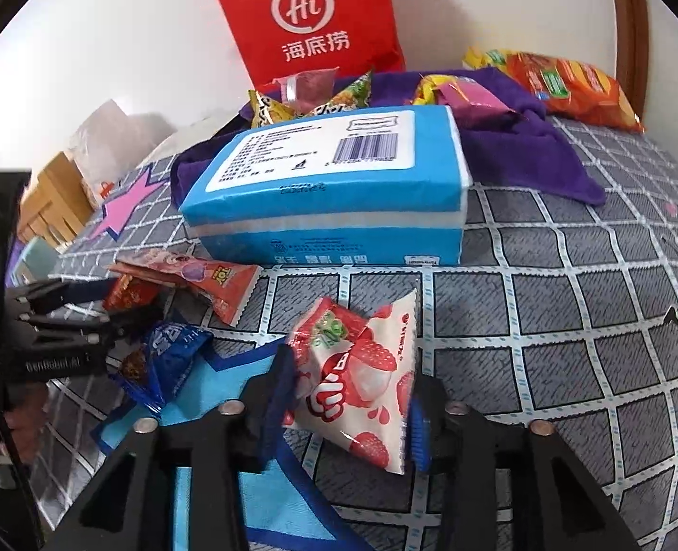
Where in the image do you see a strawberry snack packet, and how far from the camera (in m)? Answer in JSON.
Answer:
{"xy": [353, 372], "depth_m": 0.101}

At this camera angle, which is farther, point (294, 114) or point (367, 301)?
point (294, 114)

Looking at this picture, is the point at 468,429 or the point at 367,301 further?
the point at 367,301

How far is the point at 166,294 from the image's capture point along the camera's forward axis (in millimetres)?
187

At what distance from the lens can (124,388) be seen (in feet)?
0.388

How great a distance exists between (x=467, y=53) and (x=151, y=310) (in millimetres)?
518

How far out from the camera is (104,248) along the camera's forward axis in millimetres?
269

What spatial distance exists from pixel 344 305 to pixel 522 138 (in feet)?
0.537

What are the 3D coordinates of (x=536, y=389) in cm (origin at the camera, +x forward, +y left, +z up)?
(9.6, -8.2, -4.8)

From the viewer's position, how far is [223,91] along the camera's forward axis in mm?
473

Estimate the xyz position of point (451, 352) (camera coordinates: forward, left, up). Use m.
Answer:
(0.119, -0.049, -0.033)

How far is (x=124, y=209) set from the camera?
1.066 feet

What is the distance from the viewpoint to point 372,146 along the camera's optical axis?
131 mm

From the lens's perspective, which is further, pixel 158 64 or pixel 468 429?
pixel 158 64

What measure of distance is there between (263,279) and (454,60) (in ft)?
1.609

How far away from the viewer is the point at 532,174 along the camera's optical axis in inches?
6.52

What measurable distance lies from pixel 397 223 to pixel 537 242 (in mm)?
90

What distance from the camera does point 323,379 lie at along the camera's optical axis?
104 mm
